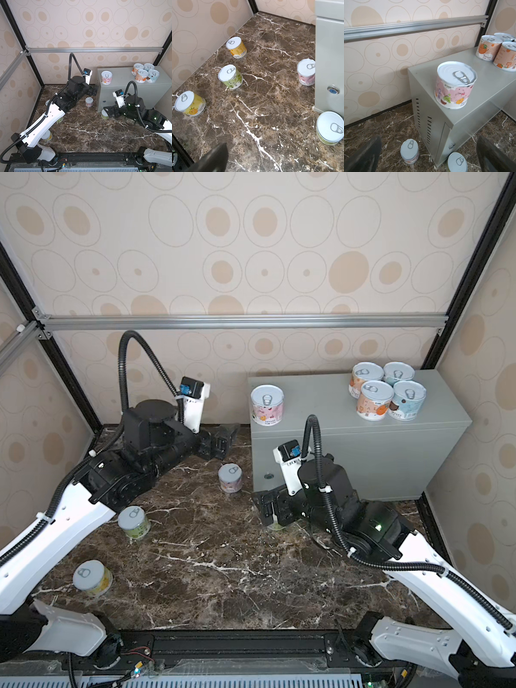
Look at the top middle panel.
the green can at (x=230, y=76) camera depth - 0.531 meters
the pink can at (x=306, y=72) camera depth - 0.412 meters
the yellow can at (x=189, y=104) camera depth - 0.535 meters
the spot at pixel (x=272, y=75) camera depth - 0.536 meters
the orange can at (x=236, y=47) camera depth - 0.608 meters
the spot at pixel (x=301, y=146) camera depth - 0.374 meters
